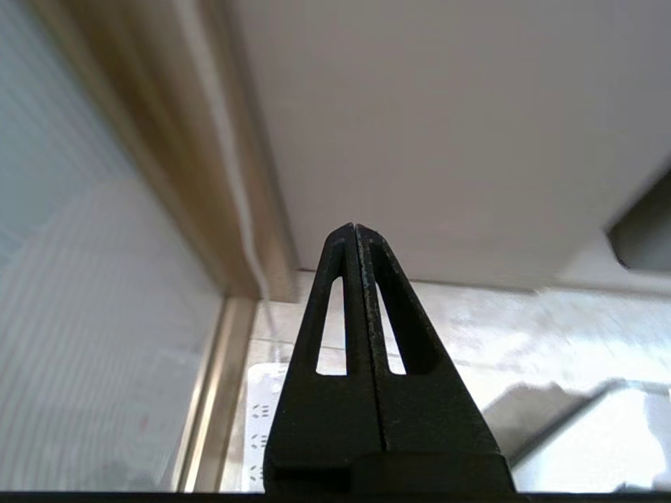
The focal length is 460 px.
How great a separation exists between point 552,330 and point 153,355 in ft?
1.98

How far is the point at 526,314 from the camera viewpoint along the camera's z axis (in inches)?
29.62

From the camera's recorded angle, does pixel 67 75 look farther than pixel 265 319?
No

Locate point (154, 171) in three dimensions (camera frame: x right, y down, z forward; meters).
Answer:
(-0.172, -0.076, 0.423)

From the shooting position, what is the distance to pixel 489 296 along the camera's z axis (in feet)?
2.52

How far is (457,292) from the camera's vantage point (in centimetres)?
77.1

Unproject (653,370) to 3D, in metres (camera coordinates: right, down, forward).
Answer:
(0.488, 0.184, 0.711)

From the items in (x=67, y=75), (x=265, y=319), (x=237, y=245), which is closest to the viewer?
(x=67, y=75)

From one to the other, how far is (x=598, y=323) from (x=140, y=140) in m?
0.72

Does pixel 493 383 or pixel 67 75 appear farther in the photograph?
pixel 493 383

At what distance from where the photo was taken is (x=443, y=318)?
75.6 cm

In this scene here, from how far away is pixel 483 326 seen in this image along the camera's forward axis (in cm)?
74.6

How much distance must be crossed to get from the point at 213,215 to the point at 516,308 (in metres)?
0.52

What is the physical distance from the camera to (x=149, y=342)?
1.589ft

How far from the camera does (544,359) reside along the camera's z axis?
0.72 m

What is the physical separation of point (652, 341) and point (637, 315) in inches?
1.77

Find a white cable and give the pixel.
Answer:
[231,161]

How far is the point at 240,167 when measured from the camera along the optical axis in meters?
0.47
